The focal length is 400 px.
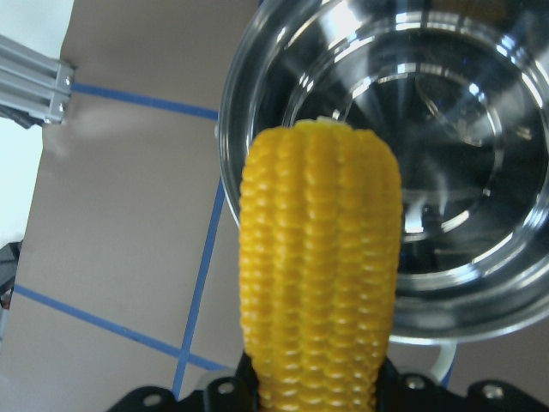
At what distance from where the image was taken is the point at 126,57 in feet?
1.41

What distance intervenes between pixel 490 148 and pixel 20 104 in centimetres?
47.3

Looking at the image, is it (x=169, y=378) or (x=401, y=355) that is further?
(x=169, y=378)

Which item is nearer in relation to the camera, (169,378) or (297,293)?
(297,293)

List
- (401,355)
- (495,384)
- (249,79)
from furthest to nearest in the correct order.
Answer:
(401,355), (249,79), (495,384)

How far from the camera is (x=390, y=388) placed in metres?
0.11

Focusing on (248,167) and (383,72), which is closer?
(248,167)

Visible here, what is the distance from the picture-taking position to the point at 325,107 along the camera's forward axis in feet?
1.08

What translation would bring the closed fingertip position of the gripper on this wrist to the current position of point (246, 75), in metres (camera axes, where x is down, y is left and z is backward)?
(-0.148, 0.034, -0.113)

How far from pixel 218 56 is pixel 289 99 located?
12.7cm

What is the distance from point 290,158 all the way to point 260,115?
0.19 m

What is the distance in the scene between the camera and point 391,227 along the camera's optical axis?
0.368ft

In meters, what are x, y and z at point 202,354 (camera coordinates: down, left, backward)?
(0.151, 0.077, -0.402)

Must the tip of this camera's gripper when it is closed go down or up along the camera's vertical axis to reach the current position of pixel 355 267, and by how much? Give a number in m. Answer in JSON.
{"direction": "up", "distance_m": 0.042}

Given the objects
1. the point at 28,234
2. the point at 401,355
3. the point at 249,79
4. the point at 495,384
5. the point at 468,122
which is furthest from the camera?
the point at 28,234

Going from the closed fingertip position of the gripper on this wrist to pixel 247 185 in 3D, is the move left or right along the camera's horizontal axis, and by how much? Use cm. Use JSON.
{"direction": "left", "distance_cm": 2.0}

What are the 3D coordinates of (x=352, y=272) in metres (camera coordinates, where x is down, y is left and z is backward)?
(0.018, -0.020, -0.108)

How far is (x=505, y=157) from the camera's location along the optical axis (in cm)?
31.1

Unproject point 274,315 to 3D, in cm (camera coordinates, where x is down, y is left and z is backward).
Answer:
(3.0, 0.1, -10.8)

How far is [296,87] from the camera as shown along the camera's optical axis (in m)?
0.32

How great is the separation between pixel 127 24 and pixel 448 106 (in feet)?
1.12

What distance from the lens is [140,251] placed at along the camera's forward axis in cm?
42.2

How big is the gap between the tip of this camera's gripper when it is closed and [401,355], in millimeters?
225

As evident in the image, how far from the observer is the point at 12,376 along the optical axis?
0.47 meters

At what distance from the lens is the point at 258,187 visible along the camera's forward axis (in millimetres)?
109

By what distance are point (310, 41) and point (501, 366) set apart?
0.30m

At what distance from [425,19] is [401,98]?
6.2 cm
